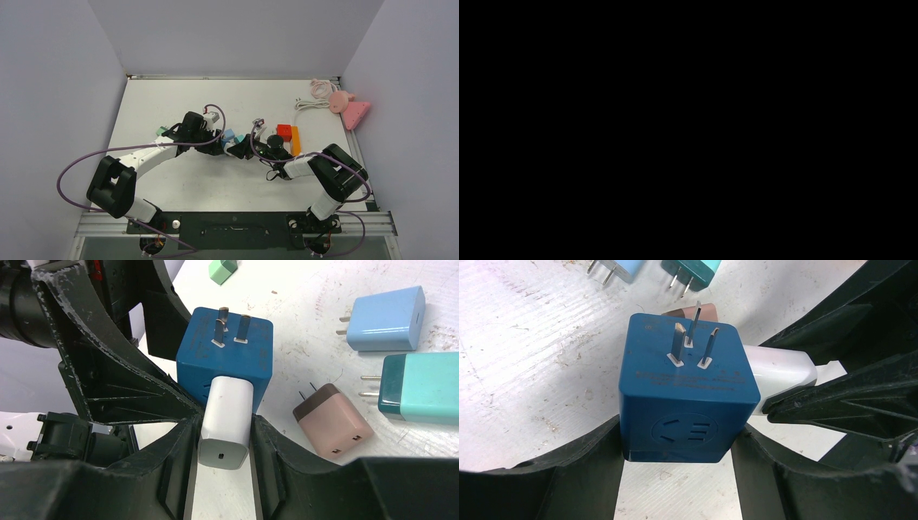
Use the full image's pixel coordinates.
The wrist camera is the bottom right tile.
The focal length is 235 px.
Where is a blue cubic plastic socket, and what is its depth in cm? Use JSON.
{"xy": [686, 395], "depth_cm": 9.3}
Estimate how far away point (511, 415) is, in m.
0.179
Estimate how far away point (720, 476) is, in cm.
27.2
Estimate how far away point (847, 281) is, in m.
0.131
